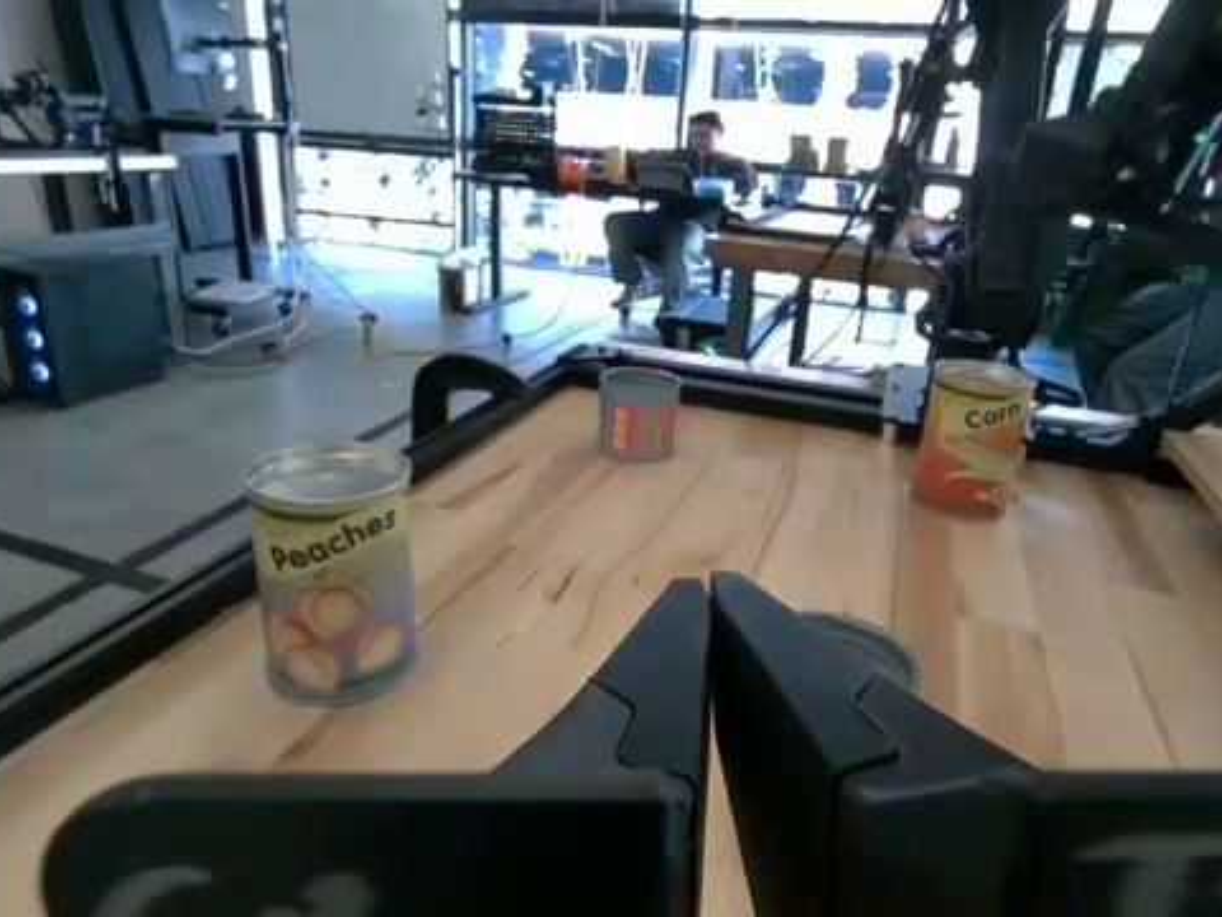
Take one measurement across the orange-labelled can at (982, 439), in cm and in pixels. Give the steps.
Actual size ≈ 6.6 cm
Opposite edges: (924, 428), (1022, 447)
Size in pixels = √((1022 − 924)² + (447 − 428)²) = 100 px
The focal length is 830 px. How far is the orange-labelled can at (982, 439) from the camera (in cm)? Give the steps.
Depth = focal length × actual size / size in pixels = 830 × 6.6 / 100 = 54.8 cm
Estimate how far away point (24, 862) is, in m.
0.279
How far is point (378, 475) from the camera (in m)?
0.362
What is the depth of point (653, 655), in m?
0.080
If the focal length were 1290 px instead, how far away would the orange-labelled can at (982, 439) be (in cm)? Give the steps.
Depth = focal length × actual size / size in pixels = 1290 × 6.6 / 100 = 85.1 cm
